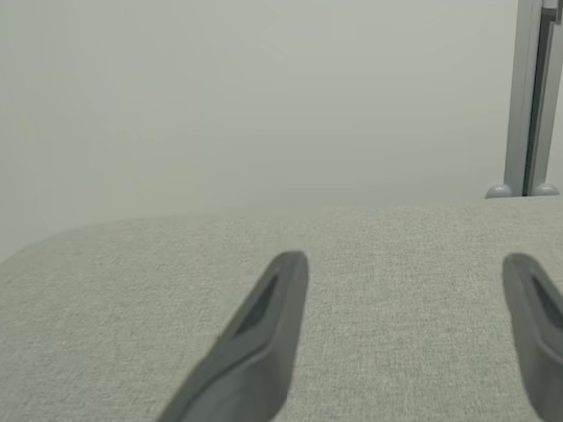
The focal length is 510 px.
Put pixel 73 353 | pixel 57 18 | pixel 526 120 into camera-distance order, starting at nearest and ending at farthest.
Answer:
pixel 73 353 < pixel 526 120 < pixel 57 18

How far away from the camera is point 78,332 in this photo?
1.168 feet

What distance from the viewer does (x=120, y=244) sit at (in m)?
0.477

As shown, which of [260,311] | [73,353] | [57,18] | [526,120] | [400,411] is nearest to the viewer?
[260,311]

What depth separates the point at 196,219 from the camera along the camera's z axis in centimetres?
49.4

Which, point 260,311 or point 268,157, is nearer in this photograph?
point 260,311

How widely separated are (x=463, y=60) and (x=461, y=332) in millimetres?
498

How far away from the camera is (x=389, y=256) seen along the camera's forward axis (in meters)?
0.368

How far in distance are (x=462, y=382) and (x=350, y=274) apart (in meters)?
0.126

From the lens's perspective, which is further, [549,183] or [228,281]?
[549,183]

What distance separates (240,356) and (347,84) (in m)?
0.675

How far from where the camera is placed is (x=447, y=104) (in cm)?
69.7

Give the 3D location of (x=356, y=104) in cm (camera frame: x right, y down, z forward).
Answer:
(10.6, -15.1, 72.9)

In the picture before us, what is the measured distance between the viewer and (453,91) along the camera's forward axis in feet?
2.247

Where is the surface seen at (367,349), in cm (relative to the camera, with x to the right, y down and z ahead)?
(4.7, 7.7, 28.1)

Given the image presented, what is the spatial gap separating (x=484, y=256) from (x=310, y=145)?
18.08 inches

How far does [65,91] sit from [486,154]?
0.610 metres

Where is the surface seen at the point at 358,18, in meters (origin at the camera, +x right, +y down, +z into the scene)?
(0.100, -0.253, 0.674)

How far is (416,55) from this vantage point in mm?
677

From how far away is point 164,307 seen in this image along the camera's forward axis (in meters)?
0.361

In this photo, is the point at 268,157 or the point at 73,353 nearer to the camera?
the point at 73,353

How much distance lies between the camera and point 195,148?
0.821m

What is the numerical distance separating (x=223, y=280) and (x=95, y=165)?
56.0 cm
